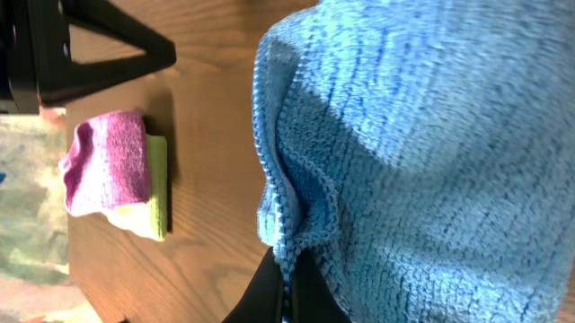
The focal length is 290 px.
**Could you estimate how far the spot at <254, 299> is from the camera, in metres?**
0.061 m

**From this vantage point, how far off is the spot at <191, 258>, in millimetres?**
335 mm

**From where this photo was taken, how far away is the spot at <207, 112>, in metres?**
0.301 m

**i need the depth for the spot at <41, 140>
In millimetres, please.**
850 mm

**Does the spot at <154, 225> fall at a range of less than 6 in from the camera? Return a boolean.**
False

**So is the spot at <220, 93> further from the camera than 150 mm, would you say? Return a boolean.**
True

